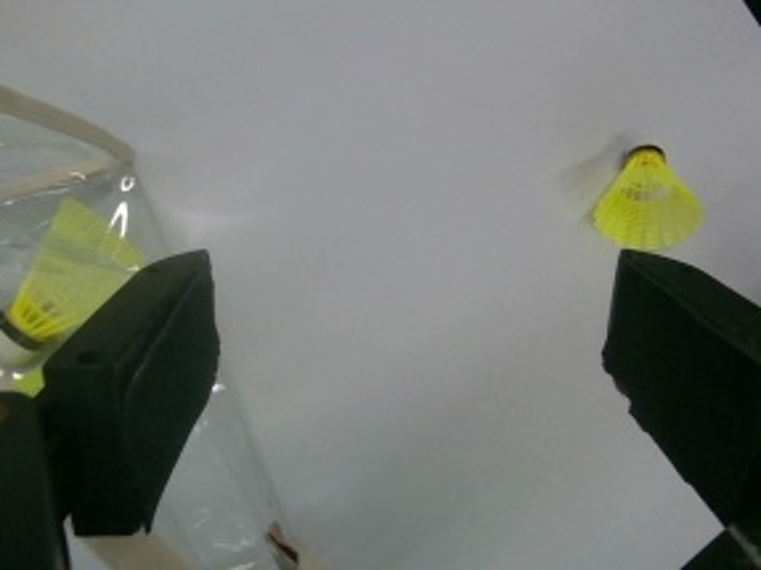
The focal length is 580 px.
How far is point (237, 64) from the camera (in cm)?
36.7
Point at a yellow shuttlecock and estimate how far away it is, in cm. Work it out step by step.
Location: (650, 210)
Opposite edges: (620, 175), (671, 246)
Span in the image = sqrt((671 - 620)^2 + (246 - 175)^2) = 87 px
Actual span: about 6.1 cm
Distance from the camera = focal length * actual span / span in the image = 580 * 6.1 / 87 = 40.7 cm
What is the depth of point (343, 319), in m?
0.342
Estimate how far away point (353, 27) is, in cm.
39.9
